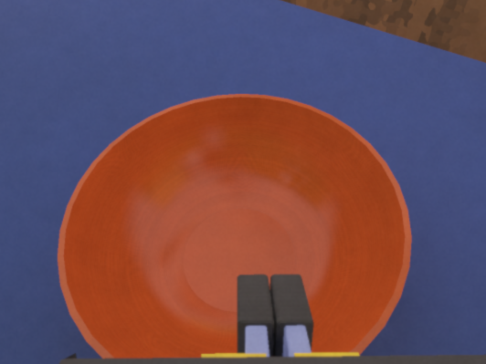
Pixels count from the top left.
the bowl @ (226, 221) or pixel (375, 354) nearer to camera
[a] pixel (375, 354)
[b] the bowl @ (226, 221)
[a]
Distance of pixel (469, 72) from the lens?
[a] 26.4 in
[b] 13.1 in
[b]
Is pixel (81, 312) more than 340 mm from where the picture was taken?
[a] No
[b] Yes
[a]
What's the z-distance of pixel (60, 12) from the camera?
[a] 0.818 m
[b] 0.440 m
[b]
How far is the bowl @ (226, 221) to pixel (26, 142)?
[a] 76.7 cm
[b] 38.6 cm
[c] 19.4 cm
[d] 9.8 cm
[c]
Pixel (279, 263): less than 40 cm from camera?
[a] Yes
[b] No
[a]
